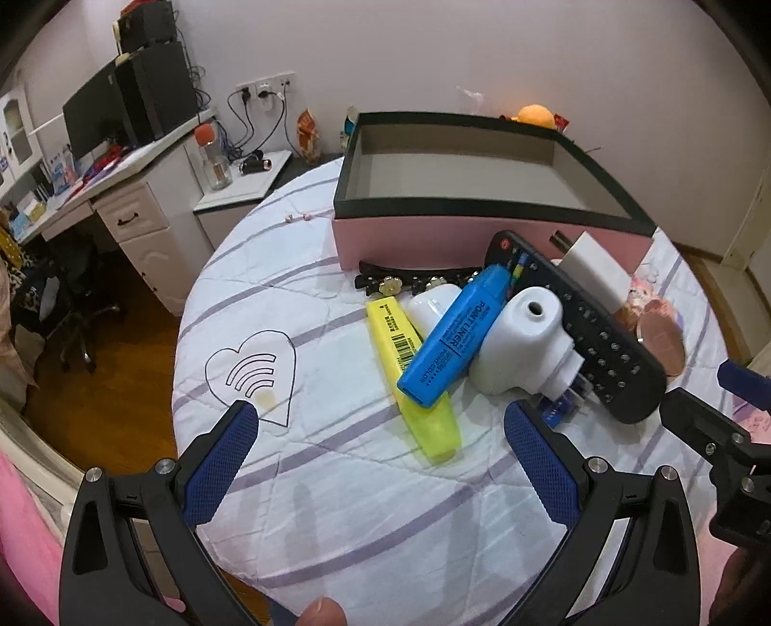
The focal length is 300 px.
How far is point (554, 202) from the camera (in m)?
0.276
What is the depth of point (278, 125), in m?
0.982
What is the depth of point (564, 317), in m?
0.147
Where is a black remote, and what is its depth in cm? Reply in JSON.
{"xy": [627, 377], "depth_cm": 11.5}
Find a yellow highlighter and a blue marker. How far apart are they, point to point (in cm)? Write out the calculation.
Yellow highlighter: at (432, 426), depth ≈ 13.8 cm
Blue marker: at (451, 346), depth ≈ 14.6 cm
Gap in the image plane ≈ 4.1 cm
Depth gap = 14.6 − 13.8 = 0.8 cm
Straight-line distance = √(gap in the image plane² + depth gap²) = √(4.1² + 0.8²) = 4.2 cm
